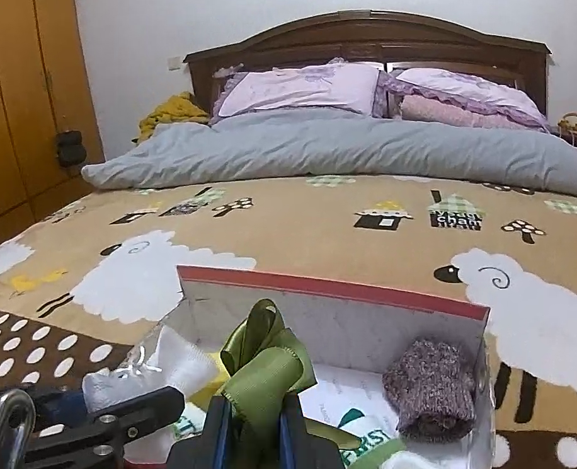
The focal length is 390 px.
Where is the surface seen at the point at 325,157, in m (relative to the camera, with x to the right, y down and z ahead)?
(0.099, -0.205, 1.008)

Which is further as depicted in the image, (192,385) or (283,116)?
(283,116)

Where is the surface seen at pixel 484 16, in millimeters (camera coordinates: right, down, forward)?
(1072, -1248, 1694)

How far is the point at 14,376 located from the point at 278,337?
0.41 metres

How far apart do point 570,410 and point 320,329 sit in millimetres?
239

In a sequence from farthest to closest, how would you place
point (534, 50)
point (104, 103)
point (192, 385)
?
1. point (104, 103)
2. point (534, 50)
3. point (192, 385)

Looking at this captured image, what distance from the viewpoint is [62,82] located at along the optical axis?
2.27 meters

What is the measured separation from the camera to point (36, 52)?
199.4 cm

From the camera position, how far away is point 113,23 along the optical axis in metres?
2.29

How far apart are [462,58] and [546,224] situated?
157.8 cm

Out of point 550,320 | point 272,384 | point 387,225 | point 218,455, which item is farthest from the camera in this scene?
point 387,225

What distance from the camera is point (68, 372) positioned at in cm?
34.9

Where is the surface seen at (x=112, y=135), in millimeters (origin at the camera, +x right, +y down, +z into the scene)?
(-1309, -807, 2694)

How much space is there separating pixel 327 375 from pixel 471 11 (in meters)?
2.19

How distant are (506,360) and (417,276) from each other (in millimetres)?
177

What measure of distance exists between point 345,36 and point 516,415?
2.14 m

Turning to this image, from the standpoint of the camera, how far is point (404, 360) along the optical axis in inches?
10.85

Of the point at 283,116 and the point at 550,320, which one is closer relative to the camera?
the point at 550,320

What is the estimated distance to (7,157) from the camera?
6.224 ft

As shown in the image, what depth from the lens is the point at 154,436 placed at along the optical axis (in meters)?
0.17

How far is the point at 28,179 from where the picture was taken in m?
2.07

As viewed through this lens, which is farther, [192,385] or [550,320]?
[550,320]

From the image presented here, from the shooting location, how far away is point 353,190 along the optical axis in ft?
2.85
